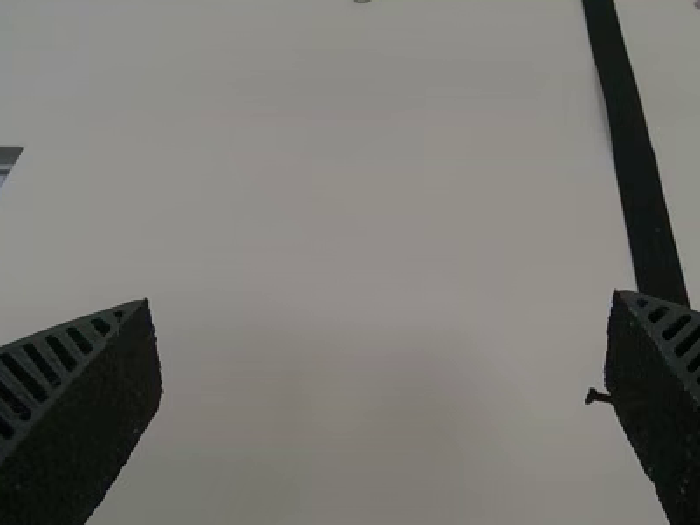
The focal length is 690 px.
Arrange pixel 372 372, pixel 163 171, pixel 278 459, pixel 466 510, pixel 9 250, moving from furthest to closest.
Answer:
1. pixel 163 171
2. pixel 9 250
3. pixel 372 372
4. pixel 278 459
5. pixel 466 510

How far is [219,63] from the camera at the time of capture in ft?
1.630

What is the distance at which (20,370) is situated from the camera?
0.329ft

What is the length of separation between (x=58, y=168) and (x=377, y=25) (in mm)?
241

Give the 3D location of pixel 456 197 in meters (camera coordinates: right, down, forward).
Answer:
(0.061, -0.036, 0.389)

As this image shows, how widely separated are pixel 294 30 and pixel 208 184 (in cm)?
16.6

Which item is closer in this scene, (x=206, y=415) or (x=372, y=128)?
(x=206, y=415)

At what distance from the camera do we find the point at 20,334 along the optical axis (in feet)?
1.151

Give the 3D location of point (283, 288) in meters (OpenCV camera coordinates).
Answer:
(-0.033, 0.014, 0.355)

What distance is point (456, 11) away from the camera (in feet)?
1.710

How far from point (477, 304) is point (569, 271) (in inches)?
2.09

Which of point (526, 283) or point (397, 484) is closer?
point (397, 484)

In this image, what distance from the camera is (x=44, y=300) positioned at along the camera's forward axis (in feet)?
1.194

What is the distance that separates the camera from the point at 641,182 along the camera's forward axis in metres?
0.383

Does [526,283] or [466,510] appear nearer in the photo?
[466,510]

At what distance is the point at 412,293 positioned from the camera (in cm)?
34.5

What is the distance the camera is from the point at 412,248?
366mm

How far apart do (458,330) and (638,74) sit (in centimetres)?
24.5

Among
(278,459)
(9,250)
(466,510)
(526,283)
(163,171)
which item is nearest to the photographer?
(466,510)

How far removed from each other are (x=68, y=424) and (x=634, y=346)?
0.085 metres

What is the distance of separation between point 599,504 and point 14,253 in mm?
323

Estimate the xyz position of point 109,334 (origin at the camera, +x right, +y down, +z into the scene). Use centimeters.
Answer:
(-3.7, 1.1, 11.1)

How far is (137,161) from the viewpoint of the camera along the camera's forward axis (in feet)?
1.418
